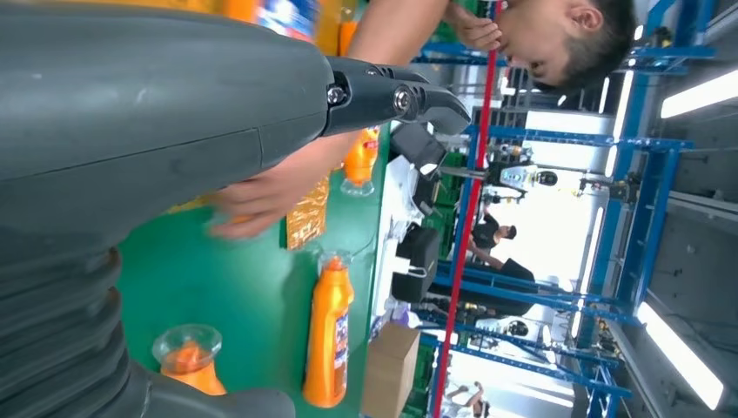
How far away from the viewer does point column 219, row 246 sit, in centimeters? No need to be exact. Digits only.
45

